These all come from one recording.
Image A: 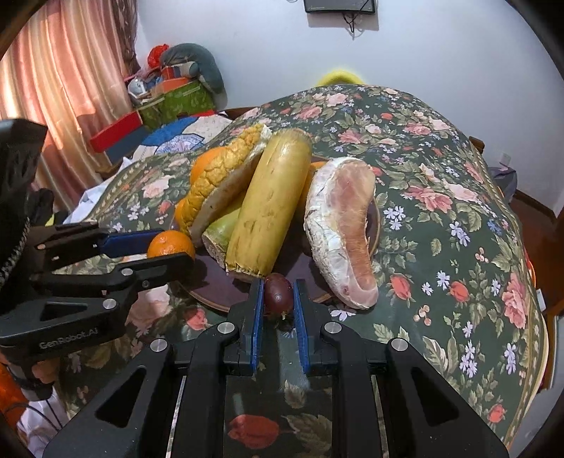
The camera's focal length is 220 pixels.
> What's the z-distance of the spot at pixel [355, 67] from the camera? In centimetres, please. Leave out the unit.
95.4
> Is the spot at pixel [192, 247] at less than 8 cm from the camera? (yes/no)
No.
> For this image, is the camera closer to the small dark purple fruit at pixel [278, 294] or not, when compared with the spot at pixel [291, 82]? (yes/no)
Yes.
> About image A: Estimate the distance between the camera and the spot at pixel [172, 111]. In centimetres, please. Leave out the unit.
120.8
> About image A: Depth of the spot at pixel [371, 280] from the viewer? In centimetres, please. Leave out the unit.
12.4
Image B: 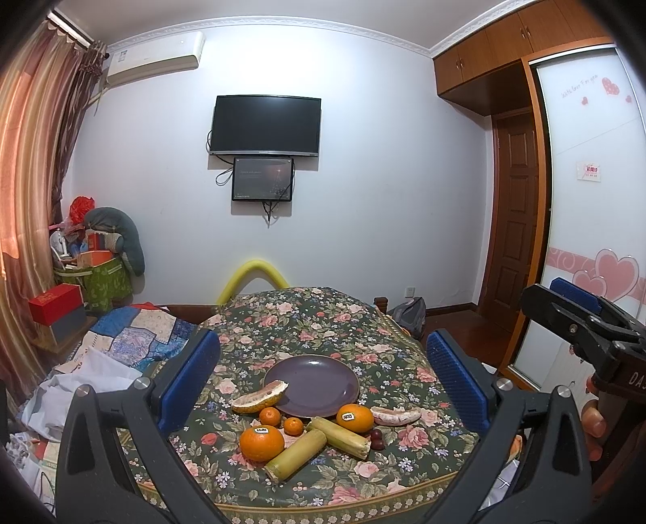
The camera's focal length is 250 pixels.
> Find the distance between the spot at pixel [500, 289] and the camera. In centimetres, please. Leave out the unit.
188.5
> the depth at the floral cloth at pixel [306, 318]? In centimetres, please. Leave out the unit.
82.4
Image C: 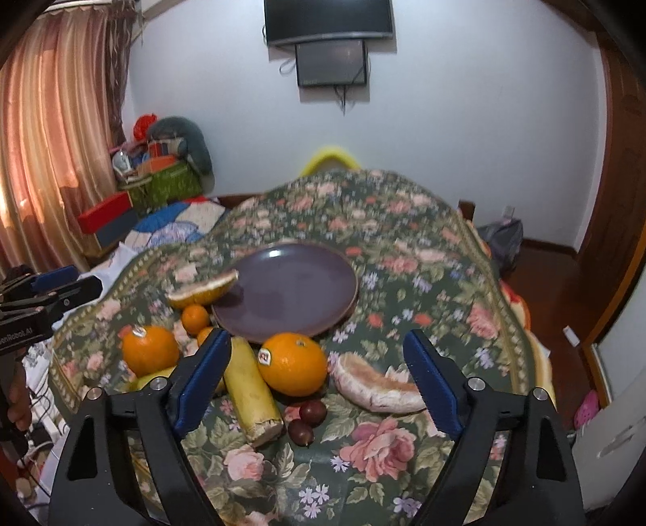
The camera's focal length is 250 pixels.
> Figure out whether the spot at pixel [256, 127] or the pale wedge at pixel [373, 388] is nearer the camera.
pale wedge at pixel [373, 388]
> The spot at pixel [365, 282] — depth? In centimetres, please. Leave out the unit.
33.7
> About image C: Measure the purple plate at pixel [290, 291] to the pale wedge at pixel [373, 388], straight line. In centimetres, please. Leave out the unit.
18.2
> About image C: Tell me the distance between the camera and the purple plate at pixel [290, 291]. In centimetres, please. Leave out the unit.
33.7
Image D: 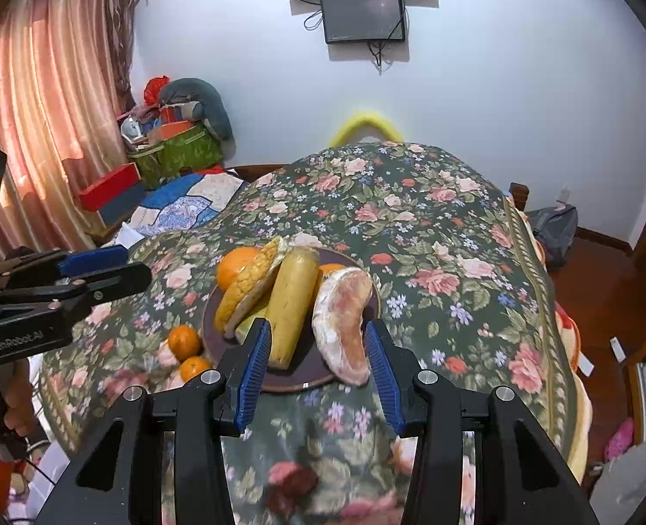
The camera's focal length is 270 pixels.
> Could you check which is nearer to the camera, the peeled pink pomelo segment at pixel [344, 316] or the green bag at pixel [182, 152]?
peeled pink pomelo segment
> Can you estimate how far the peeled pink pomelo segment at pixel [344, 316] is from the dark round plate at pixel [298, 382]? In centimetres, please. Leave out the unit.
7.0
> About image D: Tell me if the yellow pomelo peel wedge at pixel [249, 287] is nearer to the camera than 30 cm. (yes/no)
Yes.
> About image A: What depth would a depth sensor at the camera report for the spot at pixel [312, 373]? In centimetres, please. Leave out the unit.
6.4
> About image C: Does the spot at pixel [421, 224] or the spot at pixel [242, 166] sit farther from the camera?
spot at pixel [242, 166]
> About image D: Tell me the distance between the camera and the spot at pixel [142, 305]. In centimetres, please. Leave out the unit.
29.6
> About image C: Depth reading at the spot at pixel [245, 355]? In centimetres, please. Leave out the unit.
22.0
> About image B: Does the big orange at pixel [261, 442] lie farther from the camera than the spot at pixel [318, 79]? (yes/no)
No.
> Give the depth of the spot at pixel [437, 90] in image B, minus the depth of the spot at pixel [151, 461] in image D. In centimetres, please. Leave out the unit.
162.7
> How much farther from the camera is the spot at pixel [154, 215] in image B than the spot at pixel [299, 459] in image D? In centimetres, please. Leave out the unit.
127.5
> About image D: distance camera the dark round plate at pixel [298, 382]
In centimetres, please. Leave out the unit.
21.6
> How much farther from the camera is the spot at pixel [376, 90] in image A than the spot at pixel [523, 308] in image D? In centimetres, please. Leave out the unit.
18.1
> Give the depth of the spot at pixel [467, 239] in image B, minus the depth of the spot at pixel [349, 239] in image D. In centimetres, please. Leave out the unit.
165.9
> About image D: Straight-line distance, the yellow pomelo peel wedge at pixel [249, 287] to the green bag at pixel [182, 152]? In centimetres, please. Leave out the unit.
149.8
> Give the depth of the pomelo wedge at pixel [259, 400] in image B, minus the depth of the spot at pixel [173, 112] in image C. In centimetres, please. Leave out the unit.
-102.2
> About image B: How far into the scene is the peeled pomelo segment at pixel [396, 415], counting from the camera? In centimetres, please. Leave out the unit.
35.7
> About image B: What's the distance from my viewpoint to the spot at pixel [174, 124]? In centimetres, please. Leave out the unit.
133.2
